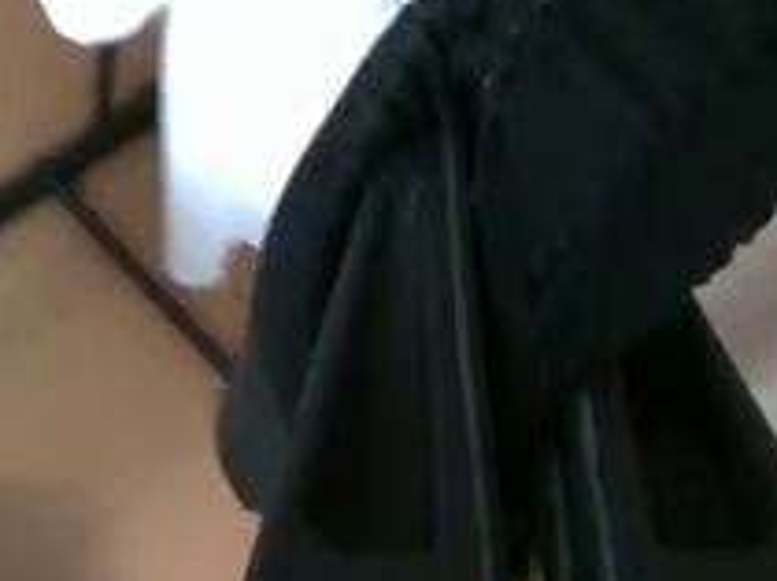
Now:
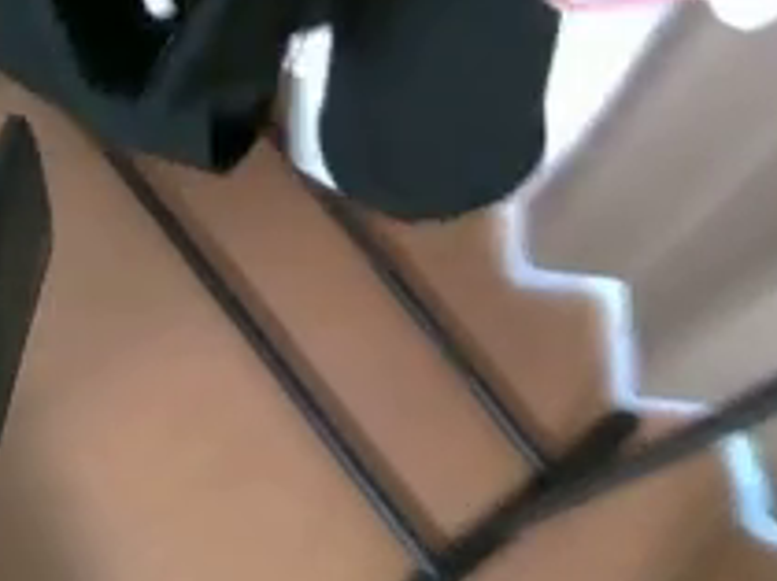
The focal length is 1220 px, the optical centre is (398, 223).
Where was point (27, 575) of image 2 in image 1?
out of view
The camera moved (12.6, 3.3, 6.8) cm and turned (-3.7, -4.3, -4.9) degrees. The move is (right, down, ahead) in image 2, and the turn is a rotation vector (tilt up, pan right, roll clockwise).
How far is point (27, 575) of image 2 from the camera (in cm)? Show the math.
In image 1: out of view, so can't triangulate
Estimated depth ≈ 116.6 cm
